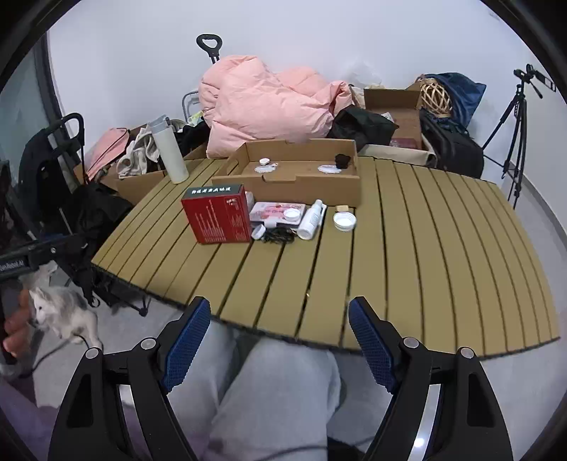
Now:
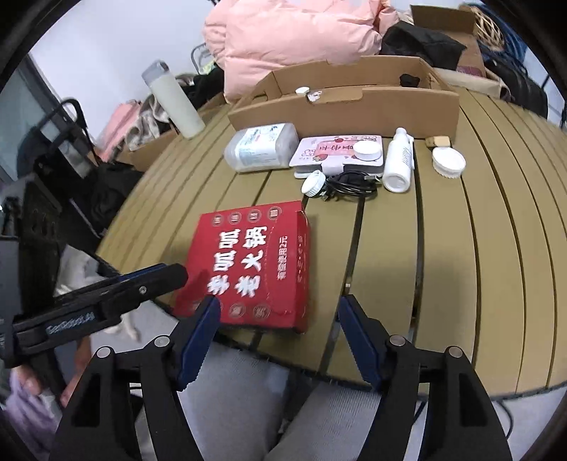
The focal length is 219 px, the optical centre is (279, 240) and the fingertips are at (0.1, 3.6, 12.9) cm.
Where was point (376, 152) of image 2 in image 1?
[297, 216]
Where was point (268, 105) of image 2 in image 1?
[238, 178]
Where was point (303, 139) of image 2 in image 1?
[257, 203]
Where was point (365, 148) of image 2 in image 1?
[290, 213]
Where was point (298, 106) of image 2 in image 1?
[256, 182]
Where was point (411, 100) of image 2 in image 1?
[328, 182]
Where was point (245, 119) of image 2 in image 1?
[221, 183]
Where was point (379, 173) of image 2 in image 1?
[296, 228]
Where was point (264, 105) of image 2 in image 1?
[235, 177]
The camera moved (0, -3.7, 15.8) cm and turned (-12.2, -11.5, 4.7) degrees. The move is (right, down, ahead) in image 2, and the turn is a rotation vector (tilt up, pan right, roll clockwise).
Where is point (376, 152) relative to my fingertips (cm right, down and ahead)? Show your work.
Match in image 1: (297, 216)
Lens distortion: too large to triangulate
Depth ≈ 18.9 cm
Right of the camera ≈ 9.6 cm
Down from the camera ≈ -8.7 cm
Offset = (right, down, depth) - fingertips = (9.6, -8.7, 18.9) - (0.1, 3.6, 12.9) = (9.5, -12.3, 6.0) cm
If I closed now, would that point be between the fingertips? no
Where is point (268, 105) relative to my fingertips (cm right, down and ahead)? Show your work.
Match in image 1: (238, 178)
Lens distortion: too large to triangulate
Depth ≈ 23.9 cm
Right of the camera ≈ -1.4 cm
Down from the camera ≈ -17.1 cm
Offset = (right, down, depth) - fingertips = (-1.4, -17.1, 23.9) - (0.1, 3.6, 12.9) = (-1.5, -20.7, 11.0) cm
If I closed now, would that point be between the fingertips? no
